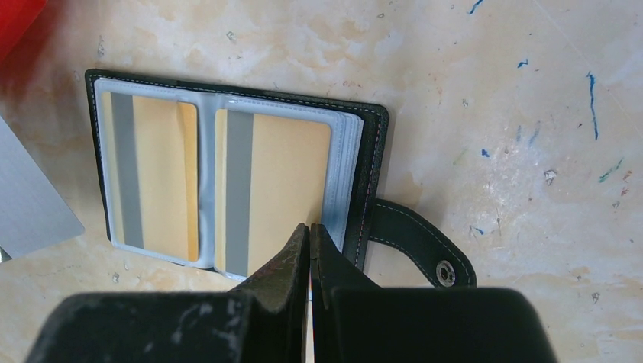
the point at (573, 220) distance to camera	0.132 m.
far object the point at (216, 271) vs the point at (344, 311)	The point at (216, 271).
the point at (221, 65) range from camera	0.157 m.
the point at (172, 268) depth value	0.204 m.
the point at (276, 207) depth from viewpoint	0.157 m.
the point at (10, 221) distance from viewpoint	0.160 m.
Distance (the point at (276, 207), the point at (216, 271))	0.055 m.
